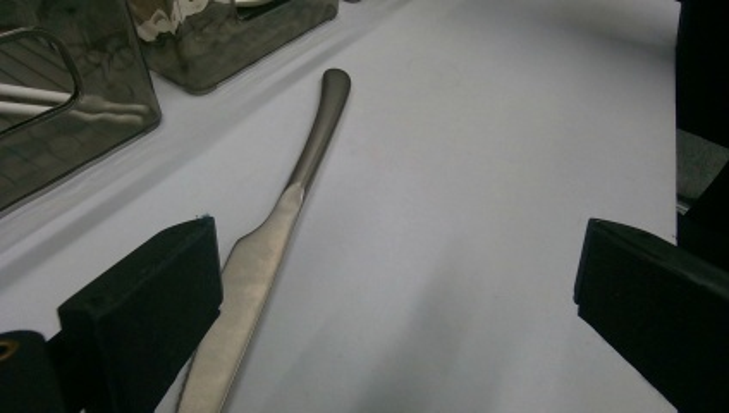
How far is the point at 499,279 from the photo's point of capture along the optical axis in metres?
0.168

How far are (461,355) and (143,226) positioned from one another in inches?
5.55

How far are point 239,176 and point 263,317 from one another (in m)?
0.074

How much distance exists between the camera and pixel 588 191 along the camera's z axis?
213 millimetres

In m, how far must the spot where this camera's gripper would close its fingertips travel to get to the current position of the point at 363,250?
0.055

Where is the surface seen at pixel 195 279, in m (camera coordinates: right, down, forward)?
(-0.035, 0.015, 0.077)

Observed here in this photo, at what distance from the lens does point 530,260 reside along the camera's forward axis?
0.177 metres

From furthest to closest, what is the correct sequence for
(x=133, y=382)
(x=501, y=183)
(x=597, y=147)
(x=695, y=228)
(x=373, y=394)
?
(x=695, y=228)
(x=597, y=147)
(x=501, y=183)
(x=373, y=394)
(x=133, y=382)

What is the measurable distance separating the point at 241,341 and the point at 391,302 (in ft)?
0.194

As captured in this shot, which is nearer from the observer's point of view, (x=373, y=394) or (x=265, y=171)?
(x=373, y=394)

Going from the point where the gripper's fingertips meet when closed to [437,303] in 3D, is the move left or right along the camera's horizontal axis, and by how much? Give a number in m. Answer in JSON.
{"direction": "right", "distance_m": 0.021}

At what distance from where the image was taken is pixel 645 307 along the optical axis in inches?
2.64

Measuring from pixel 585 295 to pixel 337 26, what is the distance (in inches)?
10.74

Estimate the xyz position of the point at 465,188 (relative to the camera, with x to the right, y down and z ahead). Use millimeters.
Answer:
(54, -10, 200)

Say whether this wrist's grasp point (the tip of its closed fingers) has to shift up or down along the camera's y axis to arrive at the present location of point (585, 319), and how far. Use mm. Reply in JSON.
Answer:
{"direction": "down", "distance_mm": 17}

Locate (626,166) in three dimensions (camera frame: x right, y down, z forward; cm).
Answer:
(16.5, -2.6, 23.3)

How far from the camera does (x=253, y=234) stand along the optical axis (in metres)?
0.160

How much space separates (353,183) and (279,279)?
6.4 centimetres

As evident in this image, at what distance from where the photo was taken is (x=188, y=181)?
176 millimetres

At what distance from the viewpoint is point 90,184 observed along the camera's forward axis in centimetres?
16.7

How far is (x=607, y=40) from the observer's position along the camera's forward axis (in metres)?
0.349

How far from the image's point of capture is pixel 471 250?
0.175 meters

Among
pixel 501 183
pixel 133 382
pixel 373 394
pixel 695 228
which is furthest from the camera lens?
pixel 695 228

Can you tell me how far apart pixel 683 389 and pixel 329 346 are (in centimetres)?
10.3

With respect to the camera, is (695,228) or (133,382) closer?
(133,382)

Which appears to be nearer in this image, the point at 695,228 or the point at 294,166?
the point at 294,166

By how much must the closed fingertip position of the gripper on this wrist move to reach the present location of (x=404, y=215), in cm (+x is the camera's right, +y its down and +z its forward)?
(1.0, -0.3, 6.9)
